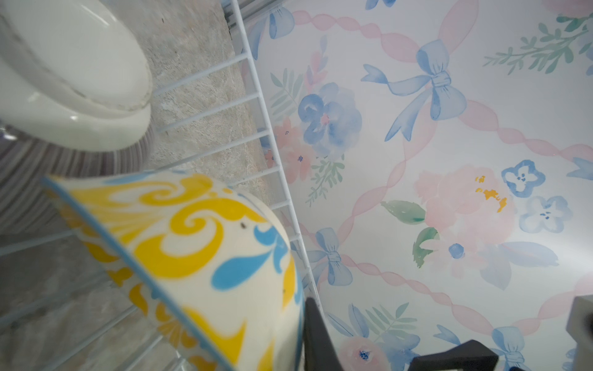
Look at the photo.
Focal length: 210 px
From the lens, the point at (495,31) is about 37.4 centimeters away.
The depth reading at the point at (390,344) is 50.5 centimeters.
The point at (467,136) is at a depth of 40.3 centimeters.
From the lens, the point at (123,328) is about 13.6 centimeters away.
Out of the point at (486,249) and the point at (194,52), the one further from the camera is the point at (486,249).
